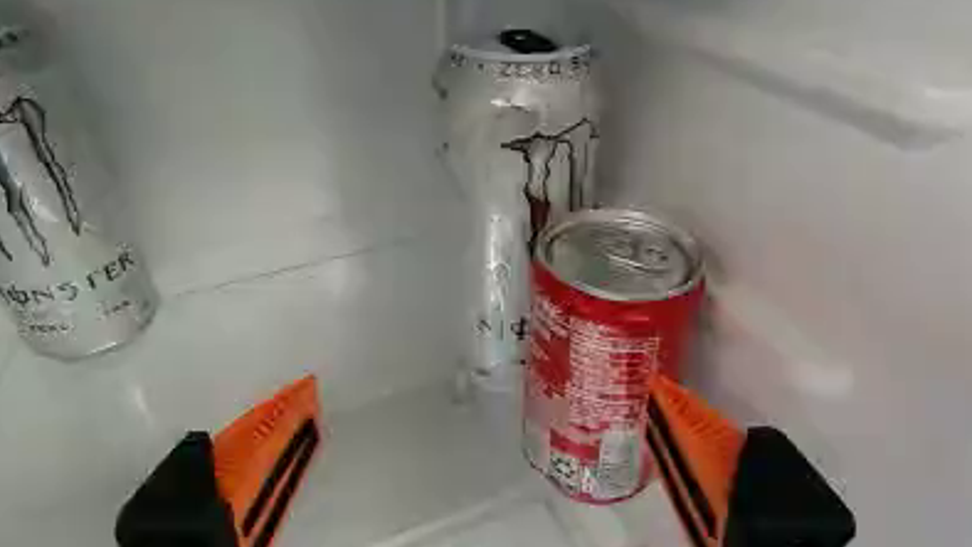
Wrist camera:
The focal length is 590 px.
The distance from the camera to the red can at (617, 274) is 18.2 centimetres.
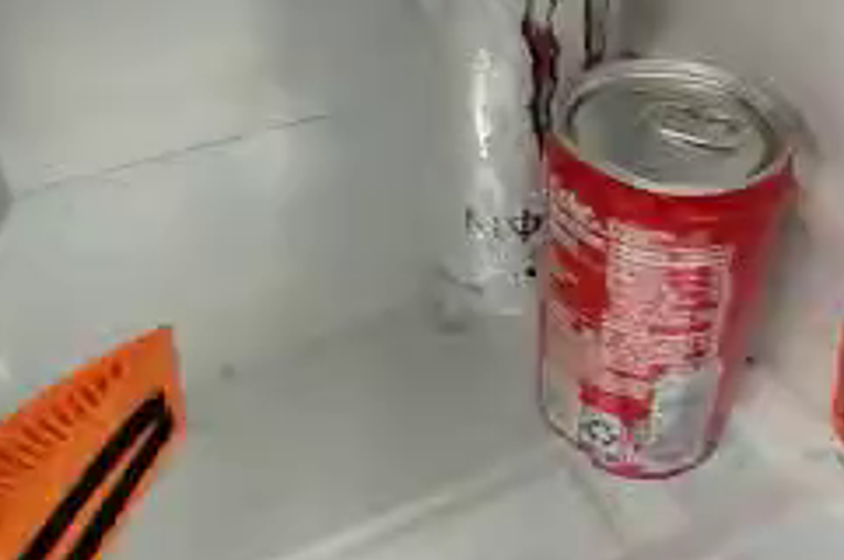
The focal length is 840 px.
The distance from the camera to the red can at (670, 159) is 18.3 centimetres.
